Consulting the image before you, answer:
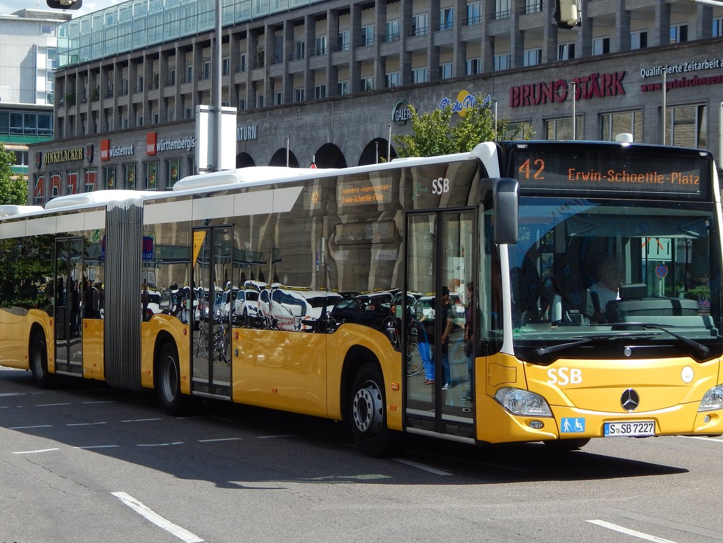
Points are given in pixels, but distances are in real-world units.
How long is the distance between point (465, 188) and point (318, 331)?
2879 millimetres

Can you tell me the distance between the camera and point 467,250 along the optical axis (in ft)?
32.7

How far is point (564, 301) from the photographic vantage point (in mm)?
9655

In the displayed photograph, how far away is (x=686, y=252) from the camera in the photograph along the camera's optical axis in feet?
33.6

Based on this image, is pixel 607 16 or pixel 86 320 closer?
pixel 86 320

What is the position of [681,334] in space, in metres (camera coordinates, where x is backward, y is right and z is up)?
(-9.99, 2.82, -0.56)

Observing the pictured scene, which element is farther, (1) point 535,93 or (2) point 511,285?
(1) point 535,93

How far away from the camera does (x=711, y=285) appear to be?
404 inches

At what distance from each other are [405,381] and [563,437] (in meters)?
1.73

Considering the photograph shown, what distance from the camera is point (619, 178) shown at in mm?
10067

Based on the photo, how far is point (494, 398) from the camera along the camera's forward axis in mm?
9554

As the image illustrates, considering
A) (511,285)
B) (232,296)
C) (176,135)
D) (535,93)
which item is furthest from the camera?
(176,135)

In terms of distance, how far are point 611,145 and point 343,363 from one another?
355cm

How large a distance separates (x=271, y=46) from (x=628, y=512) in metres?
56.2

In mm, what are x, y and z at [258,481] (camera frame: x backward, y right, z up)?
(-10034, -914, -1850)

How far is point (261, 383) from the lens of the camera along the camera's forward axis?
13.2 m

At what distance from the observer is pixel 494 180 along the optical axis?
31.0 ft

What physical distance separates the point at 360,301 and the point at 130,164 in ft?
196

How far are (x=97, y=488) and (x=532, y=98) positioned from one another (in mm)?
36485

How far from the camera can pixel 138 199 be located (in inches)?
663

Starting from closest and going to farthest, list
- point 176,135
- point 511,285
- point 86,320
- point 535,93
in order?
1. point 511,285
2. point 86,320
3. point 535,93
4. point 176,135

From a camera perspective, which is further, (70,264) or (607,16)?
(607,16)

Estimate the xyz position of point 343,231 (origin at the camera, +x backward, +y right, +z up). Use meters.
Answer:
(-11.79, -0.18, 0.42)
